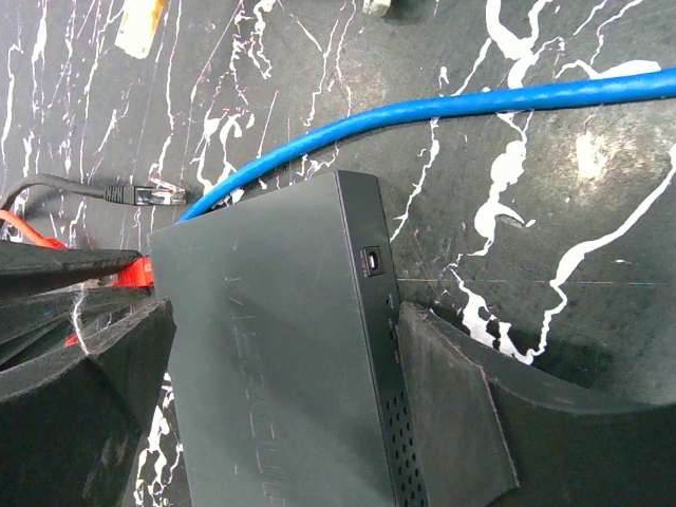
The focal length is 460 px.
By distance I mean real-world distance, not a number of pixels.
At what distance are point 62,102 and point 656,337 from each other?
1.026ft

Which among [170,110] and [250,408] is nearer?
[250,408]

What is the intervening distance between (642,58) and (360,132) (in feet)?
0.26

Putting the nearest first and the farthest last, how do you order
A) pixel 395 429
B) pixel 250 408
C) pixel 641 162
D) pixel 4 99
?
pixel 641 162
pixel 395 429
pixel 250 408
pixel 4 99

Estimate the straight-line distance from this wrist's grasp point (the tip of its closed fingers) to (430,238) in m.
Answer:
0.05

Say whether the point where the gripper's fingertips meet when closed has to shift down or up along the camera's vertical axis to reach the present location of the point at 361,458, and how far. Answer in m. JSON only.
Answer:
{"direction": "down", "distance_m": 0.043}

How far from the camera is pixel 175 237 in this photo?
0.586 feet

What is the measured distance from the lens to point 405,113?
14.8 cm

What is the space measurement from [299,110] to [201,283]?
0.249 ft

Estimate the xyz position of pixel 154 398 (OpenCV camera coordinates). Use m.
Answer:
(-0.052, 0.041, 0.125)

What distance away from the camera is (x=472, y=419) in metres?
0.09

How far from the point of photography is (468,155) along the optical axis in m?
0.14

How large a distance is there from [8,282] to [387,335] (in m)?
0.16

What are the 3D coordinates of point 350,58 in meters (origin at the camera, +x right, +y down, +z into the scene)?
(0.004, -0.068, 0.161)

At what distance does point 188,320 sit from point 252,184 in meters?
0.06

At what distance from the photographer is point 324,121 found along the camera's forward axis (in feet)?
0.55

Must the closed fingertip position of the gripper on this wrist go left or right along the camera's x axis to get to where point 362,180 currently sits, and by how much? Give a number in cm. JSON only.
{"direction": "right", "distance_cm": 2.6}

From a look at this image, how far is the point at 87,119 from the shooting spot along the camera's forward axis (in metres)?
0.26

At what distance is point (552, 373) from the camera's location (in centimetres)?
13.3

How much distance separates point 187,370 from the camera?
0.18 metres

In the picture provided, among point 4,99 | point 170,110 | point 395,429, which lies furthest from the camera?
point 4,99

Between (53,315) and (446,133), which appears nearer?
(446,133)

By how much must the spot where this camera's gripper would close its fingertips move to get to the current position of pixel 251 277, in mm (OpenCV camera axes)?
(-12, -11, 10)

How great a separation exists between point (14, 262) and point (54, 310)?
25mm

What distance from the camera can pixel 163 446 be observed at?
0.780ft

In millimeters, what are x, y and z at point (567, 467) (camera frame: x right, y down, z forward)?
(28, 26, 57)

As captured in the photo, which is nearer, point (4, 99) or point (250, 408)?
point (250, 408)
